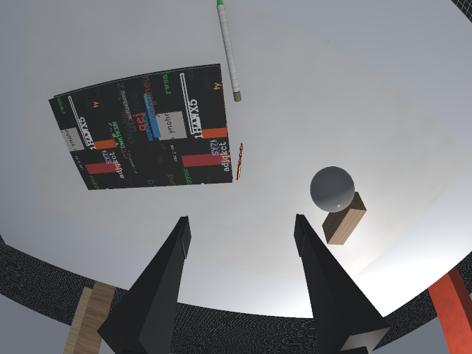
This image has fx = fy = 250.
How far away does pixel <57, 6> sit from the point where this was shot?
18.2 cm or so.
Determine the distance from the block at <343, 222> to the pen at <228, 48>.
Roughly 26.0 cm in a straight line.
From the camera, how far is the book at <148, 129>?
Roughly 26.9 cm.
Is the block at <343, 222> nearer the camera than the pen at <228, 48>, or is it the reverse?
The pen.
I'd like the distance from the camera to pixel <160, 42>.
22.1 cm from the camera.
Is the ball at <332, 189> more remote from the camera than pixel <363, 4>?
Yes.
